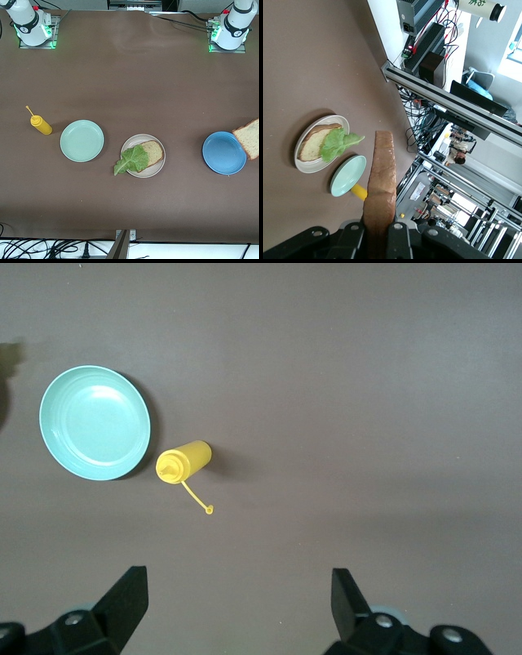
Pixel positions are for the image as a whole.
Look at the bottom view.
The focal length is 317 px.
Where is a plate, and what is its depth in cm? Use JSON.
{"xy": [95, 423], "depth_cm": 56.4}
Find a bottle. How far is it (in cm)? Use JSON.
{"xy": [183, 463], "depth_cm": 42.4}
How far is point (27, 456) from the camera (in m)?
0.59
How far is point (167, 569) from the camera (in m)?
0.61
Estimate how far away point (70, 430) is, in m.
0.57
